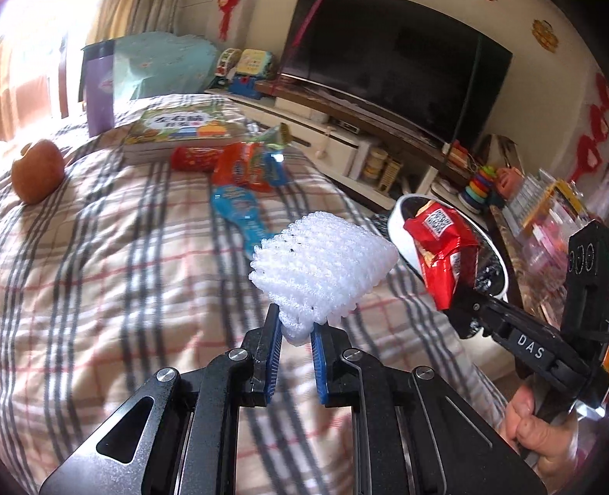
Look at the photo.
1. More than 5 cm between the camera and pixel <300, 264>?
yes
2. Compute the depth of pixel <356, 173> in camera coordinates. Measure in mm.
1167 mm
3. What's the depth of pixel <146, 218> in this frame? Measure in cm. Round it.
19 cm
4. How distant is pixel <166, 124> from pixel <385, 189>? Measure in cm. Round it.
110 cm
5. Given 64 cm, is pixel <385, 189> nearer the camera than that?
no
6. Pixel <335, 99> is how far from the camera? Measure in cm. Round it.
108 cm
